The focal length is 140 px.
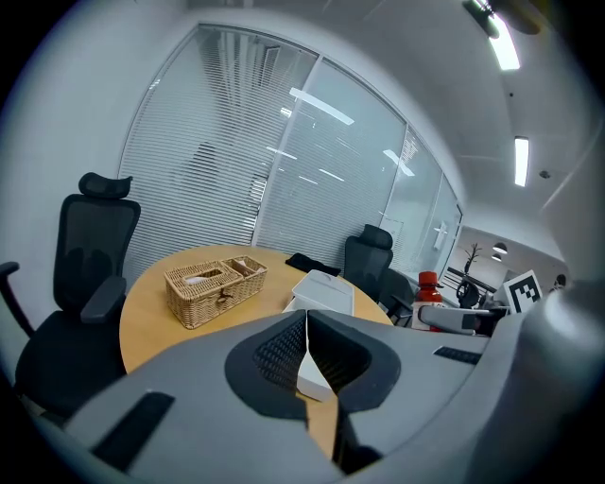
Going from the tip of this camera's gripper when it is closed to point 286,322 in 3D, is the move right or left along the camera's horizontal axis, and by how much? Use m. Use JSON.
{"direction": "left", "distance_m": 0.018}

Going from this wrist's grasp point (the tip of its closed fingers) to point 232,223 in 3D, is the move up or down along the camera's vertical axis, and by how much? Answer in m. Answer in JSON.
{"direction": "up", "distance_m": 0.160}

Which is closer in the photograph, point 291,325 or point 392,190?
point 291,325

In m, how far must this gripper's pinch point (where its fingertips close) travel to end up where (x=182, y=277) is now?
0.324

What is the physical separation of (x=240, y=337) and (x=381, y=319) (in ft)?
2.069

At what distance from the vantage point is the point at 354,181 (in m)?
1.024

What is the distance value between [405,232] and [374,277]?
29.54 inches

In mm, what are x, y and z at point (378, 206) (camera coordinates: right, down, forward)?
(680, -311, 1180)

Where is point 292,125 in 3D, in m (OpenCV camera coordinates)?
(-0.066, -0.736, 0.758)

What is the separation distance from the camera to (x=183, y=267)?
0.992 feet

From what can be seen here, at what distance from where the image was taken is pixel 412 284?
53.68 inches

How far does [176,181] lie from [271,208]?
60.2 centimetres

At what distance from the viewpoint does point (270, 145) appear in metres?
0.757

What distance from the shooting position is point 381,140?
3.284ft

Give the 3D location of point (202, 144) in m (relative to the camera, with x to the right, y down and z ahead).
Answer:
(-0.570, -0.552, 0.619)

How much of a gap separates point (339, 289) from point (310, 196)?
0.656 m

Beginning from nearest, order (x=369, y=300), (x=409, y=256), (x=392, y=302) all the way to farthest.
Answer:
(x=369, y=300) < (x=392, y=302) < (x=409, y=256)

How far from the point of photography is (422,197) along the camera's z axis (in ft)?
4.605

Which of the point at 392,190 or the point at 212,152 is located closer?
the point at 212,152

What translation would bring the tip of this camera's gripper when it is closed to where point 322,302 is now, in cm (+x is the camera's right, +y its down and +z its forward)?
(5.0, 13.0, 28.9)

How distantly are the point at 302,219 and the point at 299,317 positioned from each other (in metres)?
0.905

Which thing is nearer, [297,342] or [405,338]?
[405,338]

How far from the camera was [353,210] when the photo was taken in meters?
1.093

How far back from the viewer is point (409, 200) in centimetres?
132.6

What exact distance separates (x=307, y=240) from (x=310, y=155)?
1.933 feet

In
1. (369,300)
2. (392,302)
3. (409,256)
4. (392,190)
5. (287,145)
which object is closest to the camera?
(369,300)

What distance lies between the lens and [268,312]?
39.7 cm
